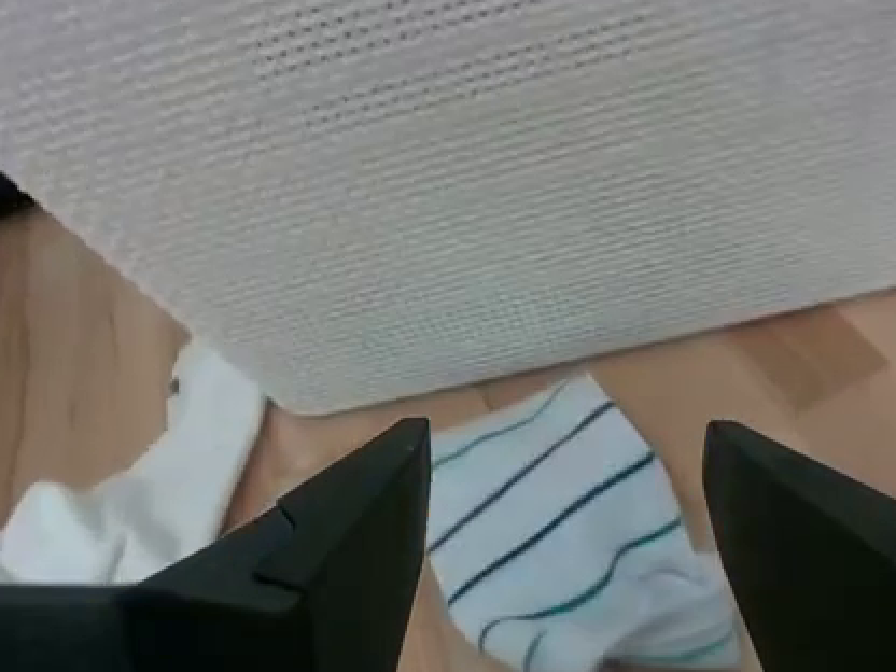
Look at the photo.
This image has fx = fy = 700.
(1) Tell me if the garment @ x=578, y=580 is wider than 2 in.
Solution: Yes
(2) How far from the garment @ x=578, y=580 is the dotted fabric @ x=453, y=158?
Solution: 5.0 in
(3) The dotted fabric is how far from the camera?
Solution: 7.3 in
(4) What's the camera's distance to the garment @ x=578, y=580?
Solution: 8.0 in
